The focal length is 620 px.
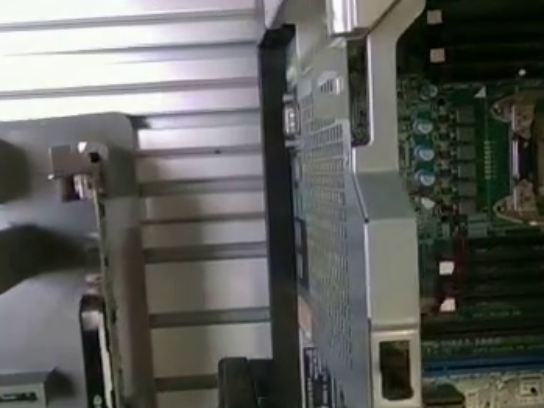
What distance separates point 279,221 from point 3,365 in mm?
185

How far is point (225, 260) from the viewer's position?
1.216ft

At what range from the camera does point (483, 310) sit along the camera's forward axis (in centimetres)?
36.8

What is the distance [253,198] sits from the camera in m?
0.371

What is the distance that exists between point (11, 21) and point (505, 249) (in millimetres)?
319

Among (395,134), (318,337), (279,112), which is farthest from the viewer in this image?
(279,112)

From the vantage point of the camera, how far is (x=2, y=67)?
1.151 feet

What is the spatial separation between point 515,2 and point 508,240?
0.442ft

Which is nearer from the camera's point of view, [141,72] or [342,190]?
[342,190]

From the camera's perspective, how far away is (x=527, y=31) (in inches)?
14.32

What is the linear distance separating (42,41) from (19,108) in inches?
1.67

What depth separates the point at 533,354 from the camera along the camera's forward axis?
0.371 meters

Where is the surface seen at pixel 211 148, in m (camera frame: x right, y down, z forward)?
(-0.037, -0.033, 0.367)

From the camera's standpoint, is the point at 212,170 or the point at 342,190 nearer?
the point at 342,190

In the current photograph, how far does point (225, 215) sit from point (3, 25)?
6.87 inches

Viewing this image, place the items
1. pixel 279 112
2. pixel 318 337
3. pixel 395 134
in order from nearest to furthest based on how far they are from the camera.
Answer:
pixel 395 134
pixel 318 337
pixel 279 112

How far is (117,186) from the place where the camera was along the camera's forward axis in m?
0.352

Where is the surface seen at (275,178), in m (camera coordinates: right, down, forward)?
(0.001, -0.015, 0.354)

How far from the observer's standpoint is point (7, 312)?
34.7 cm

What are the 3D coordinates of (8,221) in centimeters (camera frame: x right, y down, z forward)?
(-15.5, 1.1, 34.6)

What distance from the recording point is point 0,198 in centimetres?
33.3

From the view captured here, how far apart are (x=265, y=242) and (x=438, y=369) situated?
0.405ft

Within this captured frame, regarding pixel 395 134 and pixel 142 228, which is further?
pixel 142 228
